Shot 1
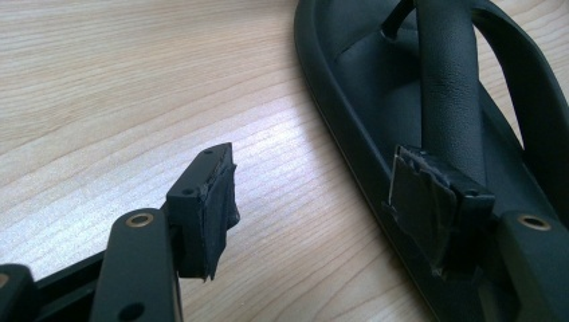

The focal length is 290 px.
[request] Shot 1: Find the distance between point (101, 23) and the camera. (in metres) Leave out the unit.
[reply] 0.159
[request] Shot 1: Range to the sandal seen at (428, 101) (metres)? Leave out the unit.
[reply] 0.136
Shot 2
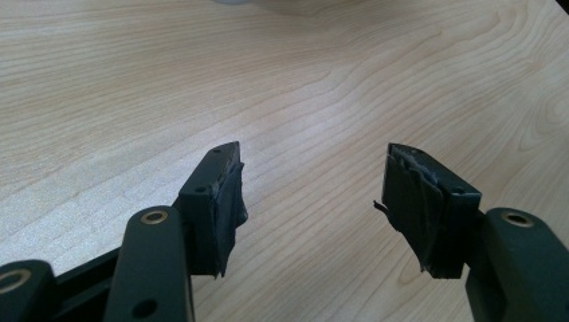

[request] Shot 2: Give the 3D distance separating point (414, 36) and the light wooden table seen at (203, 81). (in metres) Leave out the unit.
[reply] 0.199
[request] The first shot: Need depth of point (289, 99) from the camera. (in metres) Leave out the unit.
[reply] 0.172
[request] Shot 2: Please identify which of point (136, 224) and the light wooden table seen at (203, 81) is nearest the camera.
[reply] point (136, 224)
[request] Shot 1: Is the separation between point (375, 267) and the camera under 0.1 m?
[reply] no
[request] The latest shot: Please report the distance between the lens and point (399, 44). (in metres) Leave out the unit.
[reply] 0.245
